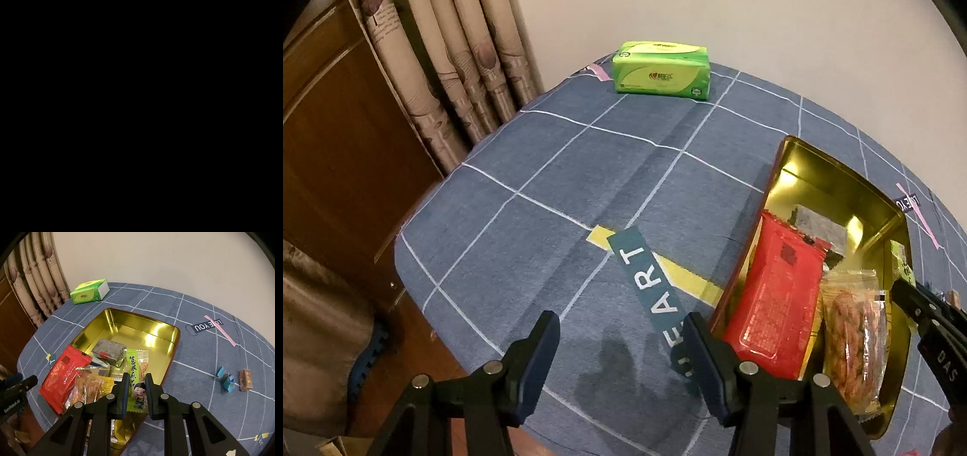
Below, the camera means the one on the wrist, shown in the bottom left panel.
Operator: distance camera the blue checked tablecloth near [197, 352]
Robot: 202mm
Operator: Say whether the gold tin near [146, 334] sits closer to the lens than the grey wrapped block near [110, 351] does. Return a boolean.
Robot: False
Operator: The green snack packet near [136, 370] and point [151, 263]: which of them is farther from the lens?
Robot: Point [151, 263]
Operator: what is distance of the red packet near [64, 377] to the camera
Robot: 134mm
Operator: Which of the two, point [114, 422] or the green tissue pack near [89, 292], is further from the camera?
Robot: The green tissue pack near [89, 292]
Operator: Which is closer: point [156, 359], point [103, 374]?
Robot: Point [103, 374]
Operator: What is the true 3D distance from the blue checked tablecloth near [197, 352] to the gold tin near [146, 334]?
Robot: 123mm
